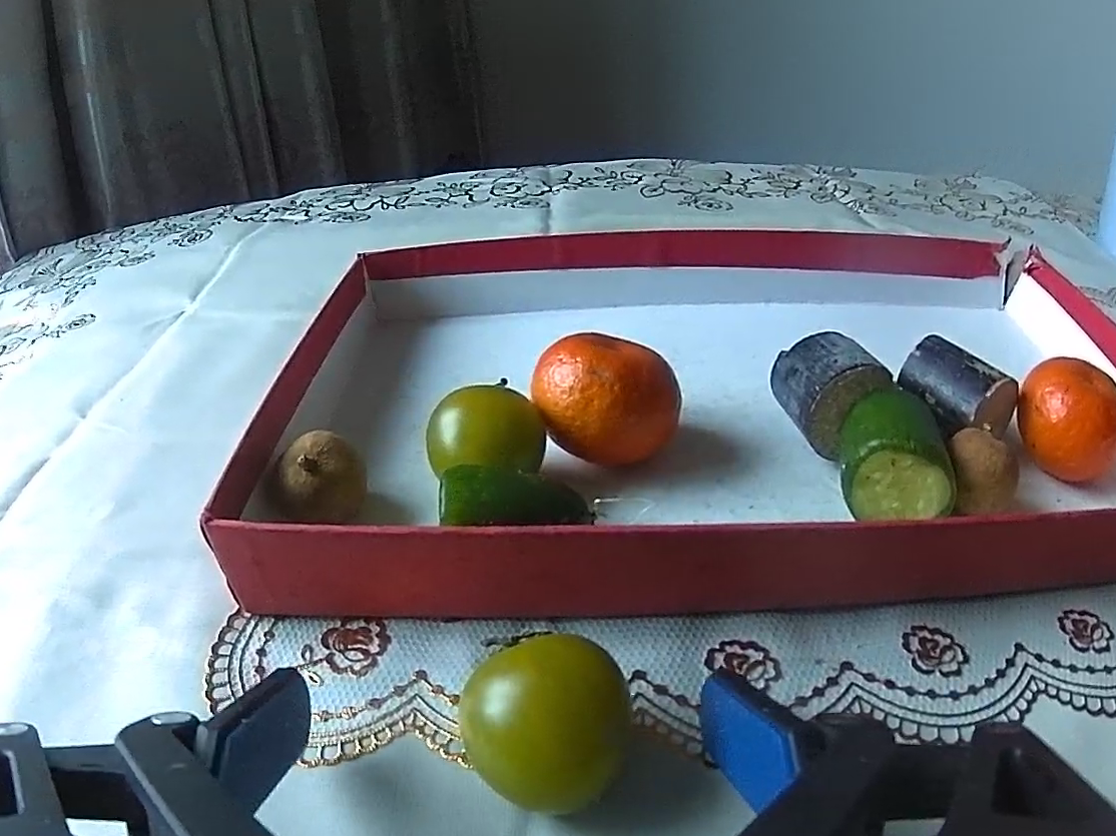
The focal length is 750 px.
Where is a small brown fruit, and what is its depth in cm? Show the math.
Location: (318, 481)
Edge pixels: (268, 476), (366, 476)
Size in pixels = 366 - 268 = 98 px
Physical size ~ 2.8 cm
Depth = focal length * physical size / size in pixels = 750 * 2.8 / 98 = 21.4 cm
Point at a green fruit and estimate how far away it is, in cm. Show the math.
Location: (474, 494)
Edge pixels: (439, 495), (579, 495)
Size in pixels = 579 - 439 = 140 px
Physical size ~ 3.6 cm
Depth = focal length * physical size / size in pixels = 750 * 3.6 / 140 = 19.3 cm
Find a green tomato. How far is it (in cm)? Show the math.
Location: (546, 711)
Edge pixels: (459, 723), (629, 723)
Size in pixels = 629 - 459 = 170 px
Physical size ~ 3.3 cm
Depth = focal length * physical size / size in pixels = 750 * 3.3 / 170 = 14.6 cm
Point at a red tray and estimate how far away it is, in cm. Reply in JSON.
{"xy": [752, 499], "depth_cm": 21.5}
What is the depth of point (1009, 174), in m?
0.858
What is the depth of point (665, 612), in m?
0.181
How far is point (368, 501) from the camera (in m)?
0.229
